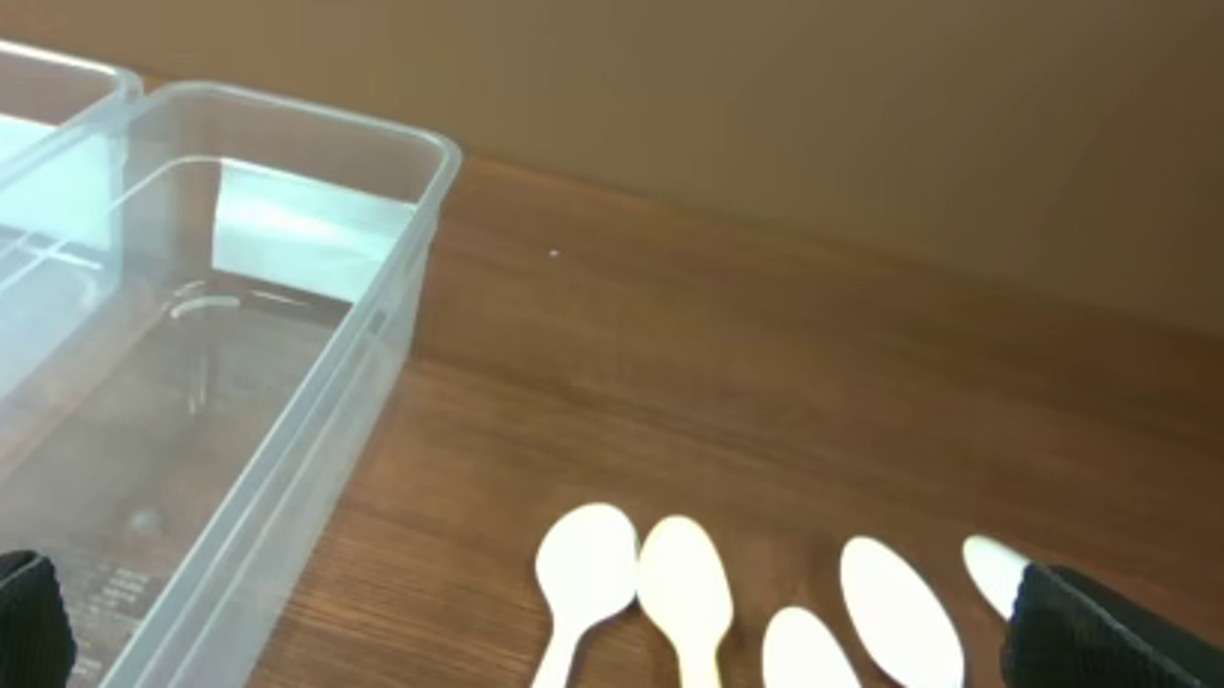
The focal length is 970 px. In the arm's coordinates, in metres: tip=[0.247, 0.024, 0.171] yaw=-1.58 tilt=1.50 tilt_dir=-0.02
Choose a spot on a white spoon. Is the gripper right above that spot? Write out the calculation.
White spoon: pixel (680, 569)
Spot straight below the gripper: below the image
Gap right in the image ≈ 0.086 m
Gap up in the image ≈ 0.187 m
Image right, in the arm's axes = (cos(yaw), sin(yaw)) = (cos(-1.58), sin(-1.58)) = (-0.009, -1.000)
Image up, in the arm's axes = (-sin(yaw), cos(yaw)) = (1.000, -0.009)
Move = gap right × image right + gap up × image up = 0.086 × (-0.009, -1.000) + 0.187 × (1.000, -0.009) = (0.186, -0.088) m
New position = tip + move = (0.247, 0.024) + (0.186, -0.088) = (0.433, -0.064) m
Length of the move = √(0.186² + (-0.088)²) = 0.206 m
Lined up (within 0.02 m)? 0.206 ≥ 0.02, so no
